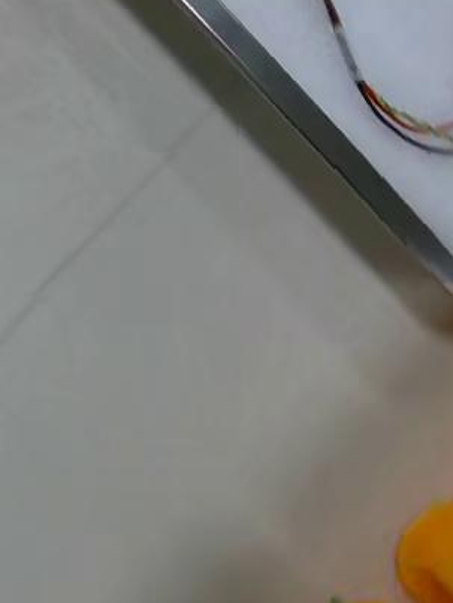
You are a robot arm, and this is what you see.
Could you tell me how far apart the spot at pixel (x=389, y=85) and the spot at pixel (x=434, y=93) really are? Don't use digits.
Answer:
Twenty-two millimetres.
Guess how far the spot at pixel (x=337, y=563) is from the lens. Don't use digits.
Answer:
Two hundred fifty-seven millimetres.
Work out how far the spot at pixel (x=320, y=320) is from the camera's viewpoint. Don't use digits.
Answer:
Two hundred fifty-eight millimetres.
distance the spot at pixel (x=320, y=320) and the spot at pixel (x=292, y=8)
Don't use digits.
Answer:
One hundred thirty-seven millimetres.
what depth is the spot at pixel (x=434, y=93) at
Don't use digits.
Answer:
Two hundred seventy-eight millimetres.
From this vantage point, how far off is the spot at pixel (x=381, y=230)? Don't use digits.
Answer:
Two hundred sixty-eight millimetres.
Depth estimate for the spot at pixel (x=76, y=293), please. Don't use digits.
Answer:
Two hundred forty-one millimetres.
